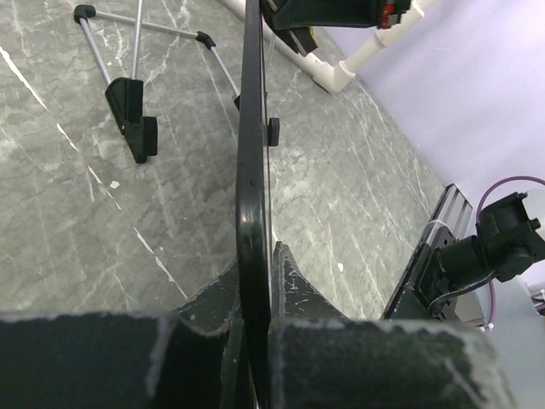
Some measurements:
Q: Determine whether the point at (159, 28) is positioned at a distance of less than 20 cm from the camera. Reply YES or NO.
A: NO
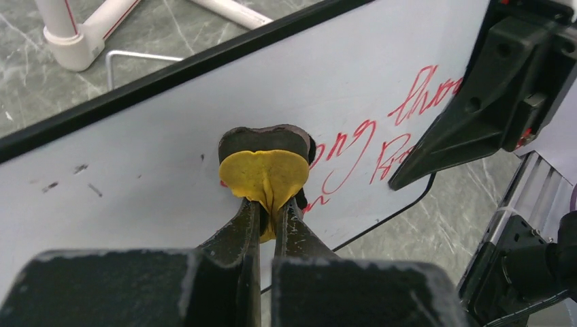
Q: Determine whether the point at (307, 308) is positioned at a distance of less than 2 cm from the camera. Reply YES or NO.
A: NO
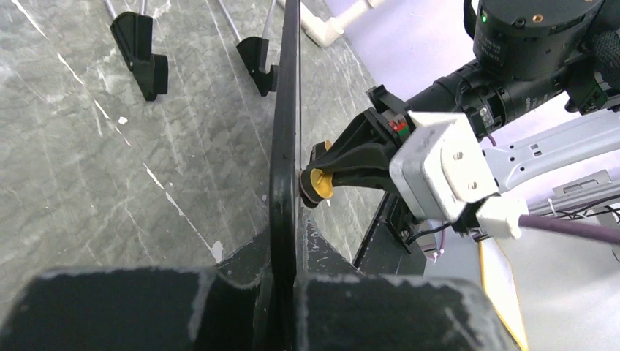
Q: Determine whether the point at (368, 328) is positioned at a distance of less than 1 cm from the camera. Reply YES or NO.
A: NO
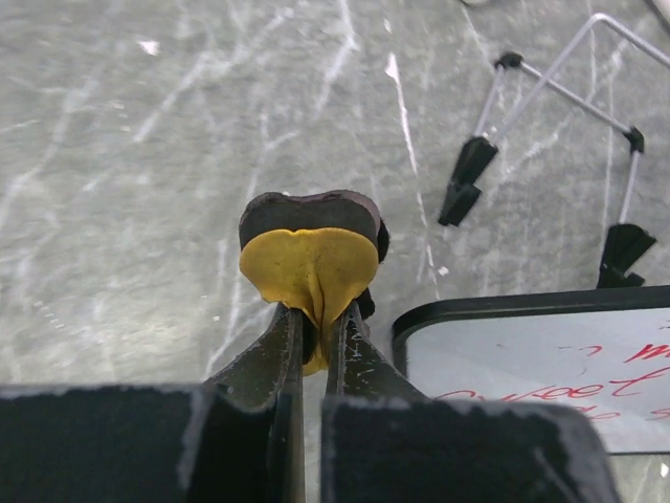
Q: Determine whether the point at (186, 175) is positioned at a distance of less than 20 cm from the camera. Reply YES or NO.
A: NO
